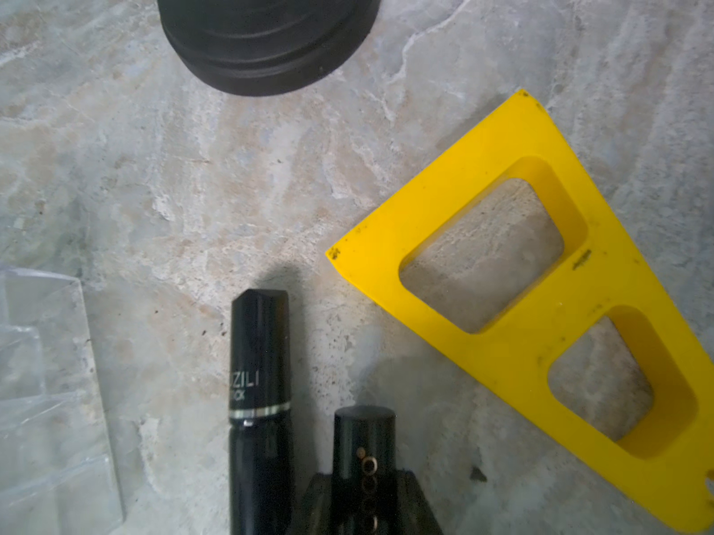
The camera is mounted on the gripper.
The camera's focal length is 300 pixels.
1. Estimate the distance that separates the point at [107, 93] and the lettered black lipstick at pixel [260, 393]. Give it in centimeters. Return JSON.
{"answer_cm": 13.4}
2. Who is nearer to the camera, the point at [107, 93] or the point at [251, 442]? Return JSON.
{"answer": "point at [251, 442]"}
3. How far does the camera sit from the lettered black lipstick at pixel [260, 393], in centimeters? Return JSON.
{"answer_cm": 9.3}
